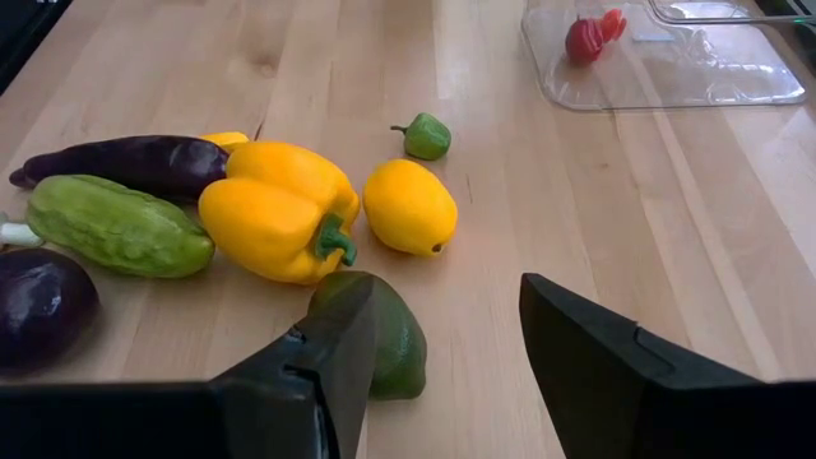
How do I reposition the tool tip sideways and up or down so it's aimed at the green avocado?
Left: 1.6 cm, then down: 5.9 cm
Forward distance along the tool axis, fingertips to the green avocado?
About 7.1 cm
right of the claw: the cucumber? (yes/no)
No
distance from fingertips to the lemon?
About 13.7 cm
